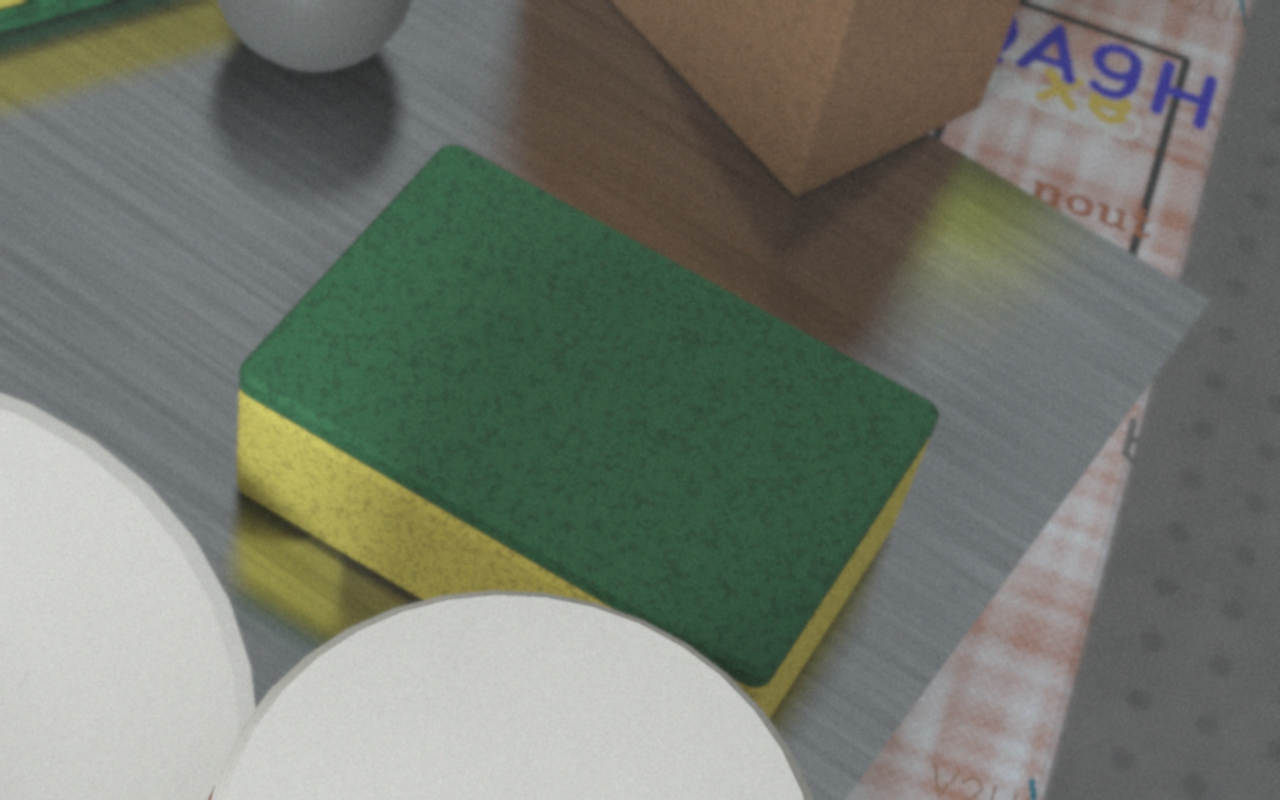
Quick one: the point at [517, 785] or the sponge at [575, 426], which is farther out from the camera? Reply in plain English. The sponge at [575, 426], it's more distant.
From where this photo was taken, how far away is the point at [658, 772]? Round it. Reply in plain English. Estimated at 31 centimetres.
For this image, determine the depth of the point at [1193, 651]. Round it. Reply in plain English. I'd say 146 centimetres.
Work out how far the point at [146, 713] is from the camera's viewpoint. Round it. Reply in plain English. 42 centimetres, roughly.
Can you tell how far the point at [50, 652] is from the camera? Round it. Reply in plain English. Roughly 43 centimetres from the viewpoint.
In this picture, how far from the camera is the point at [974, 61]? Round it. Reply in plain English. It's about 53 centimetres away.
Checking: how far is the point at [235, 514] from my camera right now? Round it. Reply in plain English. Looks like 46 centimetres.
